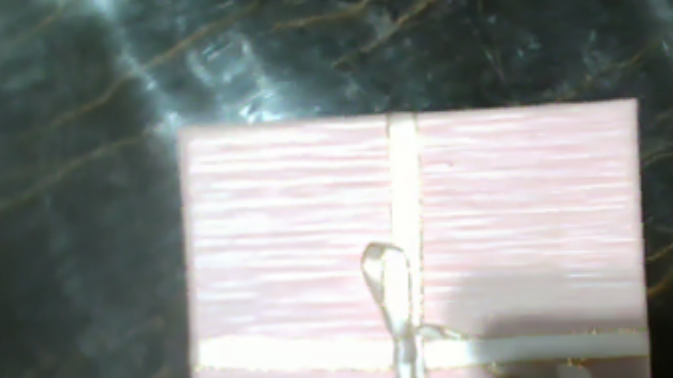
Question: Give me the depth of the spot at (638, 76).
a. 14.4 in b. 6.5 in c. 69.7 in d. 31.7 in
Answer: a. 14.4 in

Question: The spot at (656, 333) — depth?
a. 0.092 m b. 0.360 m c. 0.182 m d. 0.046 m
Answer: b. 0.360 m

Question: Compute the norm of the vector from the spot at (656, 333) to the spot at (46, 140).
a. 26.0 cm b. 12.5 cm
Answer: a. 26.0 cm

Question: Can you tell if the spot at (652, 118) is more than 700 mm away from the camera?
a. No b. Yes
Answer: a. No

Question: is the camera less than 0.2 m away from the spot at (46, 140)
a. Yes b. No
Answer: b. No

